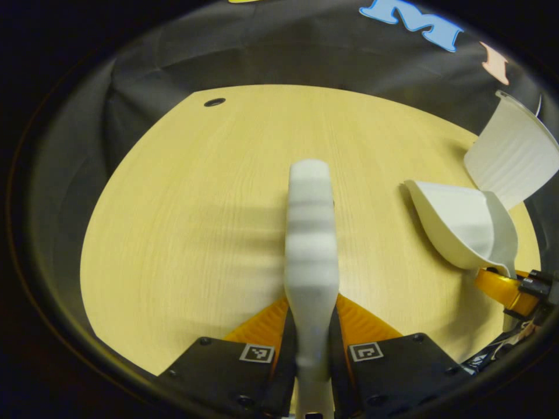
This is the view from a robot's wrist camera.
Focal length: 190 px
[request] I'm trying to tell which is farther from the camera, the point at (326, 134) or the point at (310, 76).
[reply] the point at (310, 76)
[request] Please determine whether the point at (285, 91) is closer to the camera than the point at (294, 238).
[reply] no
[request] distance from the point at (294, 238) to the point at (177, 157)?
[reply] roughly 0.221m
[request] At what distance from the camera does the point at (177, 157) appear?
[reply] roughly 0.231m
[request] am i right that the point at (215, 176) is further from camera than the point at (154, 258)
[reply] yes
